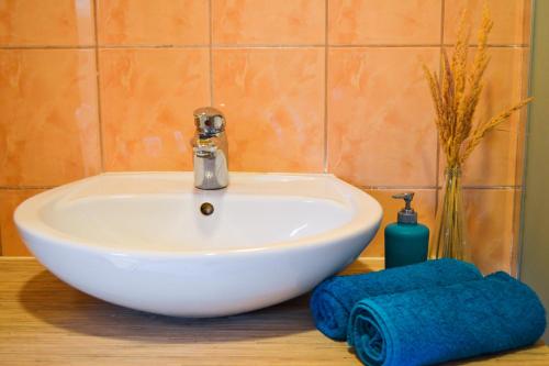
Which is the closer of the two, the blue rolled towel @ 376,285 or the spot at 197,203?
the blue rolled towel @ 376,285
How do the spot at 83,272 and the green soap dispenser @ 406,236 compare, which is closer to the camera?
the spot at 83,272
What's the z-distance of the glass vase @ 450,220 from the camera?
approx. 148 cm
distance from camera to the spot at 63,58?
approx. 162 cm
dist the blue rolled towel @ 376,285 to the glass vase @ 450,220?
approx. 31 cm
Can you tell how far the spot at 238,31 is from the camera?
approx. 160 cm
